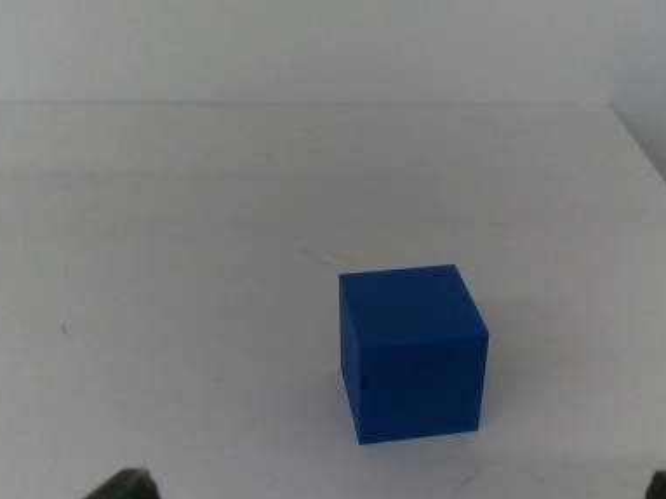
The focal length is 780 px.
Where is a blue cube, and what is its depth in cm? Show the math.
Position in the image: (409, 353)
Opposite edges: (408, 268), (423, 436)
Size in the image = sqrt((423 - 408)^2 + (436 - 268)^2) = 169 px
Real size ≈ 6.8 cm
Distance = focal length * real size / size in the image = 780 * 6.8 / 169 = 31.4 cm
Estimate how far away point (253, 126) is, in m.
0.593
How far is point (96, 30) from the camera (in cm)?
59.8
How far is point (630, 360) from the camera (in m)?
0.356
